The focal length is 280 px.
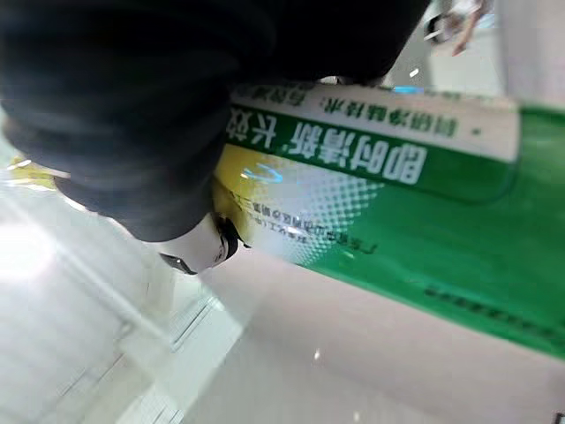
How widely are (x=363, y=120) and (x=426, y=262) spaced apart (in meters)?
0.040

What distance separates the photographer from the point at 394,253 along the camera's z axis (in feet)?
0.250

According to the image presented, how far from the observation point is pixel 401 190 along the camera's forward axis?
0.070m

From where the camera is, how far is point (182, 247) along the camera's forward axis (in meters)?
0.100

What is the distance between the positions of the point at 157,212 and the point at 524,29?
0.506 meters

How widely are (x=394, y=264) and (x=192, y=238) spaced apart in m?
0.066

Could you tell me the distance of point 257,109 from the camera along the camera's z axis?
3.14 inches

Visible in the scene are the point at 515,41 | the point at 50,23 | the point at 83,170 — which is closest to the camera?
the point at 50,23

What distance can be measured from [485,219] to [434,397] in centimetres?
113.9

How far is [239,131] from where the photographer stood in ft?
0.272

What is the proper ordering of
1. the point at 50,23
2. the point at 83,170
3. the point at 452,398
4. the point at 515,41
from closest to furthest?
the point at 50,23 < the point at 83,170 < the point at 515,41 < the point at 452,398

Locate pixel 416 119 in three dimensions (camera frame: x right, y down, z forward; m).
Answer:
(0.035, -0.025, 0.066)

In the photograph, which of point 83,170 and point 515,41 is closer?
point 83,170

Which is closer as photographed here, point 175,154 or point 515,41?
point 175,154

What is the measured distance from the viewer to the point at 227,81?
0.068 m

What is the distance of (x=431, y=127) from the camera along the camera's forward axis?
0.212 feet

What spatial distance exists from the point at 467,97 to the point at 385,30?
0.028 m

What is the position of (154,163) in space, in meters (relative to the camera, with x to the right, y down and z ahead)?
(-0.027, -0.014, 0.065)

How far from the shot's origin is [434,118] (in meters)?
0.065

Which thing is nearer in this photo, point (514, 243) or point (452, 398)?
point (514, 243)

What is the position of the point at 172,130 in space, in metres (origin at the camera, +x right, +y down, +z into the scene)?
(-0.021, -0.021, 0.061)

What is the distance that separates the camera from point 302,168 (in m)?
0.090

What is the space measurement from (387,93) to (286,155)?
32 mm
